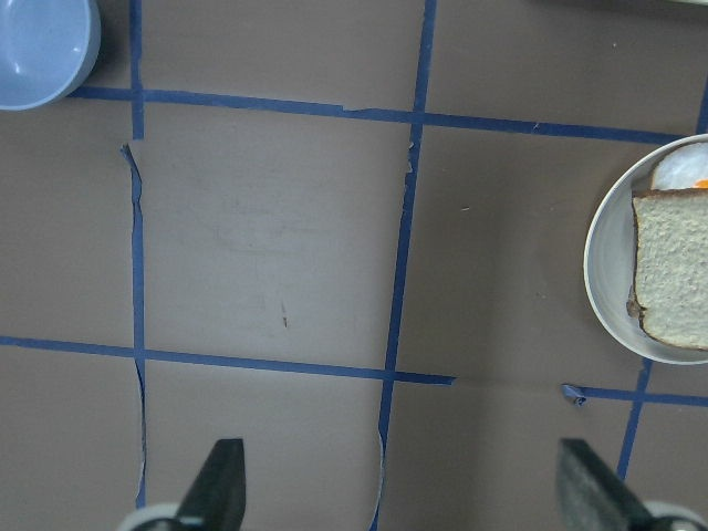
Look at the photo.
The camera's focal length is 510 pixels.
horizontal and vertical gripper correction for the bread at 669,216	9.2 in to the right, then 2.7 in up.
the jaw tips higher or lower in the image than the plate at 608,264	Lower.
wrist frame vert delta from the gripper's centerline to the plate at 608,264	1.0 in up.
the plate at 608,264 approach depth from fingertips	11.7 in.
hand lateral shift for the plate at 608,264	8.1 in to the right.
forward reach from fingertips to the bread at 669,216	10.1 in.
